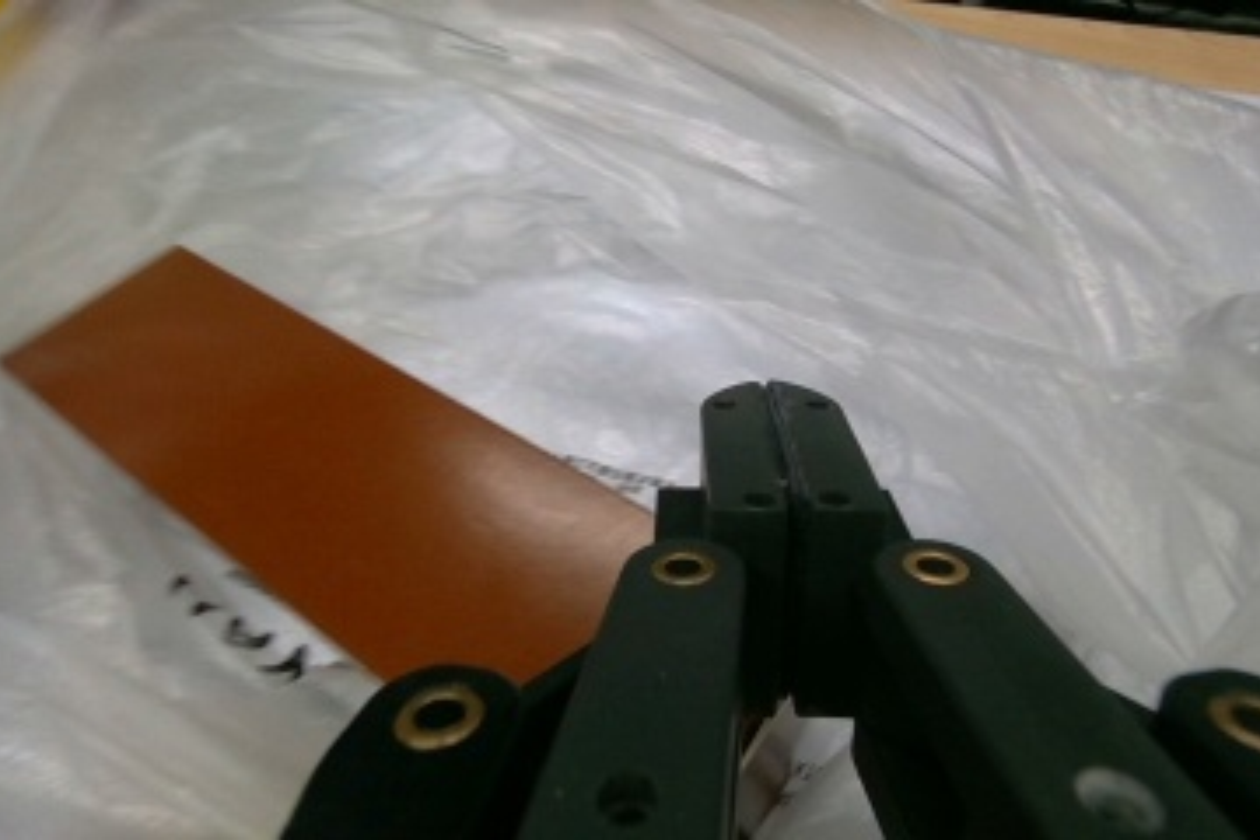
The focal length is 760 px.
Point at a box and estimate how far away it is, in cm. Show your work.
Pixel: (309, 456)
Opposite edges: (252, 574), (376, 362)
Span in pixels = √((376 - 252)² + (574 - 362)²) = 246 px
True span ≈ 4.9 cm
Distance = focal length × true span / span in pixels = 760 × 4.9 / 246 = 15.1 cm
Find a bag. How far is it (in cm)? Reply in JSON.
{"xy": [869, 211], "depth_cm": 26.1}
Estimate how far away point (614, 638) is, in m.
0.06
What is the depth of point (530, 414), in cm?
22.0
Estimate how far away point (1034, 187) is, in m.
0.27
